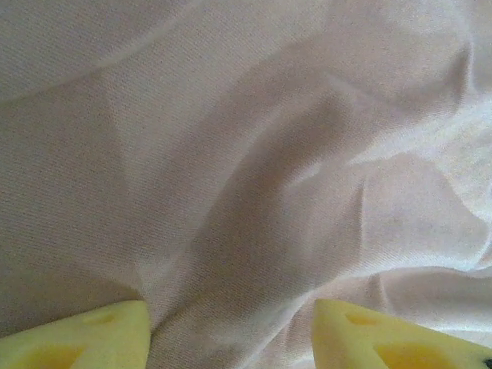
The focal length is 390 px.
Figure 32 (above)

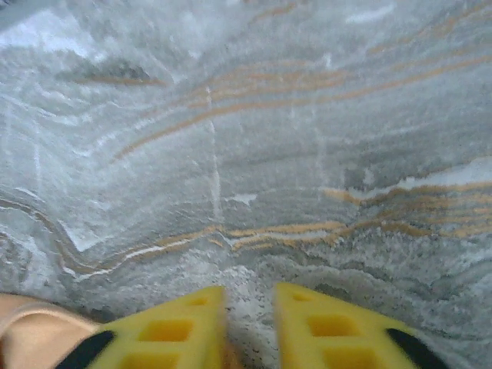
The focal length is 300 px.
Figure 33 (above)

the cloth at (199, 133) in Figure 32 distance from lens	8 cm
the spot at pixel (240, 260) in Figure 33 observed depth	11 cm
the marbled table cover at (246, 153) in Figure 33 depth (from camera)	11 cm
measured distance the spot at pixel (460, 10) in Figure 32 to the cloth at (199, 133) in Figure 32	9 cm
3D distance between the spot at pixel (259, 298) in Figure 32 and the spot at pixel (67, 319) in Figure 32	5 cm
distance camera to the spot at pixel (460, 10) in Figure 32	12 cm
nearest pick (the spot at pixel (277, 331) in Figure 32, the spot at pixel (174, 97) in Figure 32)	the spot at pixel (174, 97) in Figure 32
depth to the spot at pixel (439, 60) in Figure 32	12 cm
